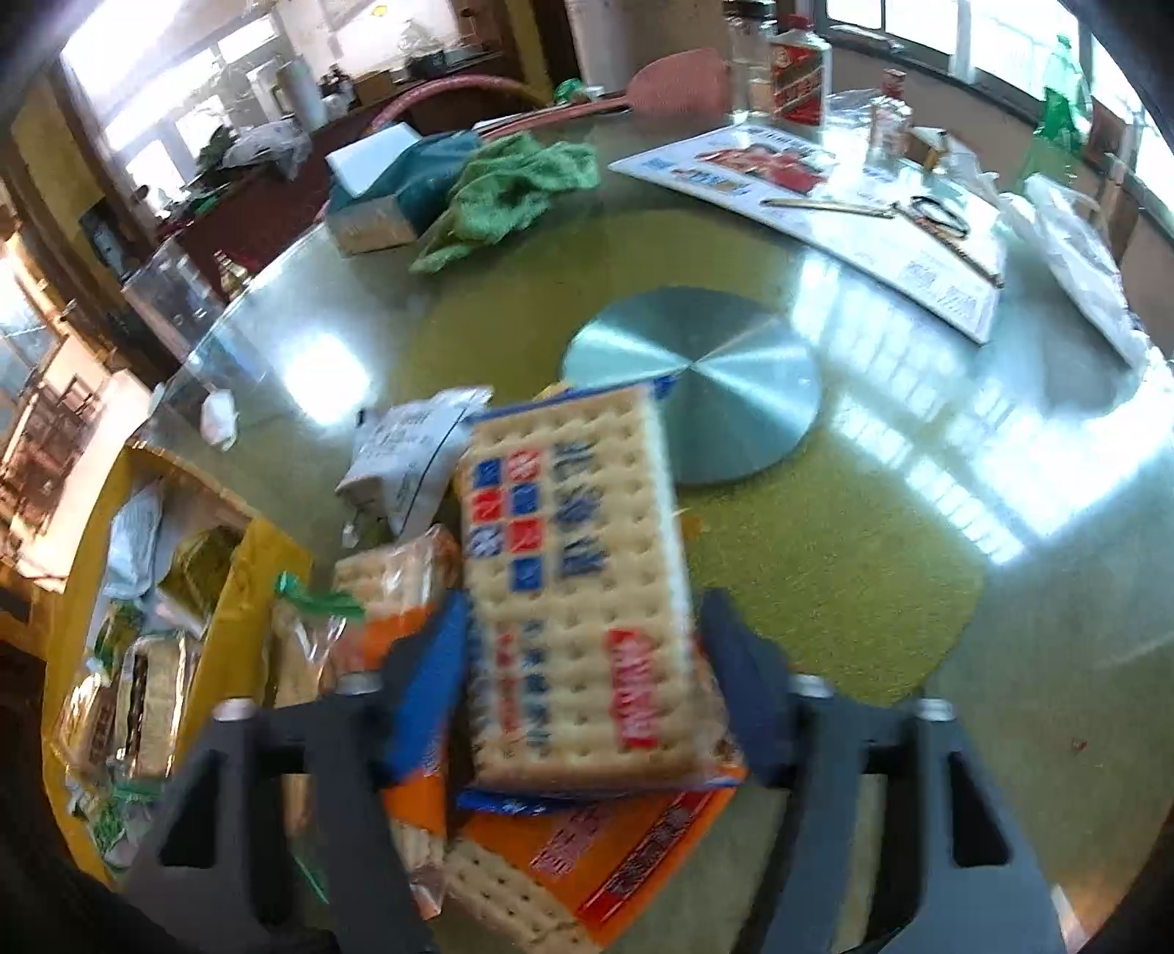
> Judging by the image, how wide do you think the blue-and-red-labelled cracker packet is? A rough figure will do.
5 centimetres
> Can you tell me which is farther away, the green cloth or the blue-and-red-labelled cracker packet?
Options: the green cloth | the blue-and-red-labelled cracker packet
the green cloth
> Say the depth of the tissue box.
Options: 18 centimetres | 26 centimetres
26 centimetres
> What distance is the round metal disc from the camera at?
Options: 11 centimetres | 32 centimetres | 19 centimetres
19 centimetres
